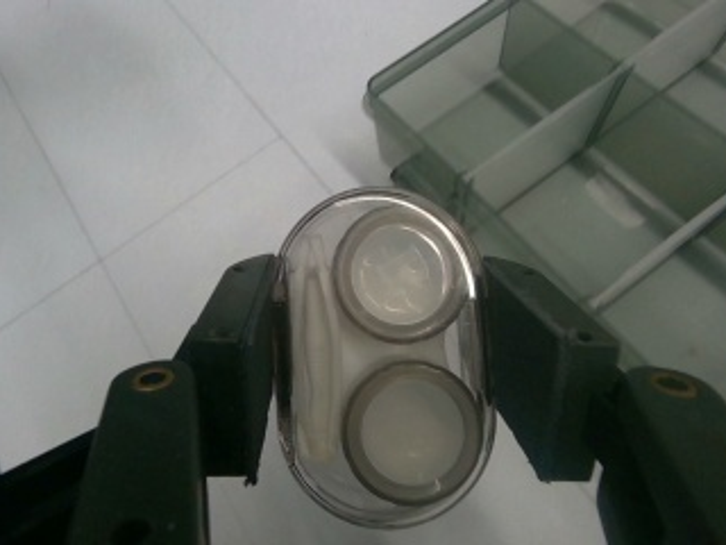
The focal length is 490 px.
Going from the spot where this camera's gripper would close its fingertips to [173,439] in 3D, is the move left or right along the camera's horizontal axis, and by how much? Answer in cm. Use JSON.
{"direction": "left", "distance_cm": 2.3}

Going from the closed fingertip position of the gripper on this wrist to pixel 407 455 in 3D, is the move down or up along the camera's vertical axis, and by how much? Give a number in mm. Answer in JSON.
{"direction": "down", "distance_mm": 22}

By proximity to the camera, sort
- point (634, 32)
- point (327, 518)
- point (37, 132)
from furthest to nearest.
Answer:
point (37, 132)
point (634, 32)
point (327, 518)

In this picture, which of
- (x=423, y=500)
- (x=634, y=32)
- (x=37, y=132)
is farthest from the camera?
(x=37, y=132)

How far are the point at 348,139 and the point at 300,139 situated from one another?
0.02 meters

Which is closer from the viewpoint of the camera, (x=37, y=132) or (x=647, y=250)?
(x=647, y=250)

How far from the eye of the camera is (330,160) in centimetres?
20.4

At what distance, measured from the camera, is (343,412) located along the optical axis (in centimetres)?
7.9

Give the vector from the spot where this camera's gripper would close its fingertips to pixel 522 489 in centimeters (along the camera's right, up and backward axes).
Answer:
(4.6, -5.9, -3.9)

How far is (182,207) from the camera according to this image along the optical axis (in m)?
0.20

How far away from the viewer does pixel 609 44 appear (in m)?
0.21

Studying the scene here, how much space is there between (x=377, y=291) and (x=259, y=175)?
0.14 m

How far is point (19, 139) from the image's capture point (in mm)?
229

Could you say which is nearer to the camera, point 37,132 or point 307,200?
point 307,200

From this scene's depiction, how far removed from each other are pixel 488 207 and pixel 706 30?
0.371ft

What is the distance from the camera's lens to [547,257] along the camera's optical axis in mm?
177

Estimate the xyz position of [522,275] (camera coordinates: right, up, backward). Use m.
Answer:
(0.029, -0.001, -0.091)

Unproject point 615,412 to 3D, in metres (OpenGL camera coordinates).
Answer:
(0.034, -0.019, -0.069)

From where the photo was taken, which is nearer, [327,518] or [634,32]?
[327,518]

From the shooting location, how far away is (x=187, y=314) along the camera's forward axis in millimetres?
185

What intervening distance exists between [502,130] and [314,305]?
0.479ft

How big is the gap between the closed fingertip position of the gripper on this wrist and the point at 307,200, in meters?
0.10

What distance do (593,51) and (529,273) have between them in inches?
4.21

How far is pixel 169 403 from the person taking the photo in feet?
0.20

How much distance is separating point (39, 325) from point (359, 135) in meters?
0.15

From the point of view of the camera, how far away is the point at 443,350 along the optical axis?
83 mm

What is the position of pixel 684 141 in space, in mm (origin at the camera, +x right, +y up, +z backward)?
(100, 41, -159)
